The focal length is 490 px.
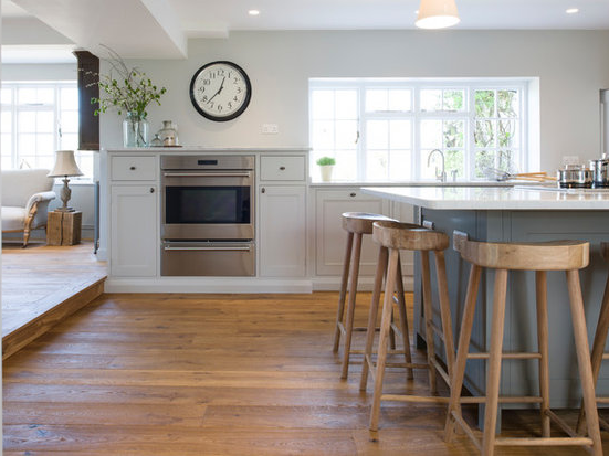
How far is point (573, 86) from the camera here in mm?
4678

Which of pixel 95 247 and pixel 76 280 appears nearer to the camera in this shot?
pixel 76 280

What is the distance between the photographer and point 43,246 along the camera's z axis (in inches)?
233

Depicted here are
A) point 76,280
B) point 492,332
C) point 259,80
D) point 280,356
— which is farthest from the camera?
point 259,80

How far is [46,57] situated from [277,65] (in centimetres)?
361

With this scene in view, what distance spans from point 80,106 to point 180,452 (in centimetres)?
437

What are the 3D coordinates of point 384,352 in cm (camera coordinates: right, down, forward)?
(28, 44, 174)

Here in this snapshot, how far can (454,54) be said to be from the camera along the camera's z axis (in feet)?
15.3

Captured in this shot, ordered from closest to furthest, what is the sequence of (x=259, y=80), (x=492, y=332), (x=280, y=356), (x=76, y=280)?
(x=492, y=332)
(x=280, y=356)
(x=76, y=280)
(x=259, y=80)

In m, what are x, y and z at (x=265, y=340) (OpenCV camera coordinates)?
(-0.22, 0.64, 2.78)

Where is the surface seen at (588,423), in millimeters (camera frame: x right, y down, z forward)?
(814, 561, 1439)

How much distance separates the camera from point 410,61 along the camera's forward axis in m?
4.65

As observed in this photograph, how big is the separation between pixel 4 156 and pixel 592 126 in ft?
23.8

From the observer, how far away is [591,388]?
1438 mm

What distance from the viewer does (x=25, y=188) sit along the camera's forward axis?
6110 millimetres

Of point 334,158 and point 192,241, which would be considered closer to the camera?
point 192,241

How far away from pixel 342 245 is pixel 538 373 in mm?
2480

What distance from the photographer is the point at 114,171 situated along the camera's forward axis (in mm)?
3944

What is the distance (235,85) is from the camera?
15.0 ft

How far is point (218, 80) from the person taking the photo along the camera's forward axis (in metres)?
4.56

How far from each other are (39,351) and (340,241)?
238 centimetres

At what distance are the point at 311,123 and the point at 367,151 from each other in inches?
24.8
